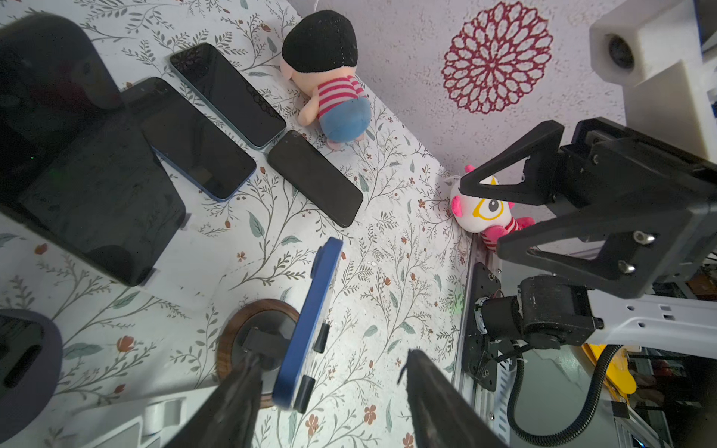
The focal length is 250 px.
### Suppose a light puff of air blows the phone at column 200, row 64 slightly toward the camera's right. Do the phone and the doll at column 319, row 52 end up closer together or further apart? Answer in JSON.
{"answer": "closer together"}

### Would a small move of the gripper to the camera's left take it farther from the phone? Answer in JSON.
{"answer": "no"}

